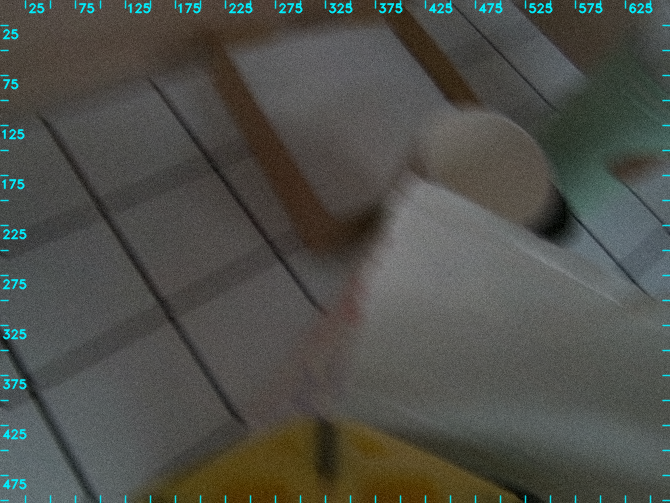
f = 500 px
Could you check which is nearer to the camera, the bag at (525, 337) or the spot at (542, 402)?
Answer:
bag at (525, 337)
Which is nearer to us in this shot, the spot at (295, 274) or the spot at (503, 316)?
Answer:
spot at (503, 316)
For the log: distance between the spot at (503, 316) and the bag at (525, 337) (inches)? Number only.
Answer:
0.6
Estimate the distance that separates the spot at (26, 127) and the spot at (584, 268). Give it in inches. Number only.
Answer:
16.8
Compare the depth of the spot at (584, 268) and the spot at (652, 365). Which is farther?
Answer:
spot at (652, 365)
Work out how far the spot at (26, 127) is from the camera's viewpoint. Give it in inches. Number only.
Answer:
15.8
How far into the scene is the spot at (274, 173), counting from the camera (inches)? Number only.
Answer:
16.9
